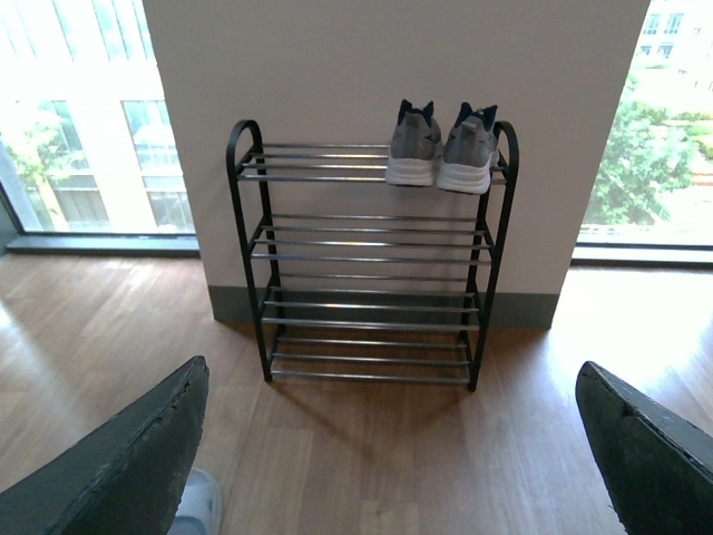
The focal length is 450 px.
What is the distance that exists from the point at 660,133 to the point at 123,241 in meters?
1.766

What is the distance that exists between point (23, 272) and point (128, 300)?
1.397 feet

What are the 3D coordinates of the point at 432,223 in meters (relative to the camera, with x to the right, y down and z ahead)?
(0.186, -0.121, 1.088)

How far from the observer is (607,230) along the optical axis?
1507 millimetres

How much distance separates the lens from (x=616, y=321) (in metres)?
1.180

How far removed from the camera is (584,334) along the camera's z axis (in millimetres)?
1135

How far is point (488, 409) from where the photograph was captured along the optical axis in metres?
0.930

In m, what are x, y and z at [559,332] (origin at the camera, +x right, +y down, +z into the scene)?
(0.526, 0.155, 1.144)

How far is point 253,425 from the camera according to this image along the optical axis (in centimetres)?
89.6

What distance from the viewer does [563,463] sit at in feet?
2.708

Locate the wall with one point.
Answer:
(368, 67)

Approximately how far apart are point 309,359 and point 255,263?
300 mm

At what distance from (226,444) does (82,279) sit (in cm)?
82.9

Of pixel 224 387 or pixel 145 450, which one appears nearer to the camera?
pixel 145 450

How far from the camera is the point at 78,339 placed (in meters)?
1.115

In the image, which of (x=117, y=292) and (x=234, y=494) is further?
(x=117, y=292)

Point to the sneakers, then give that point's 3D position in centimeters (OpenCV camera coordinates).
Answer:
(448, 152), at (14.5, -19.1, 70.3)

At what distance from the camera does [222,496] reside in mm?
778

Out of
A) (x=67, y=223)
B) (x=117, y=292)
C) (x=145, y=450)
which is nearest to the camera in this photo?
(x=145, y=450)
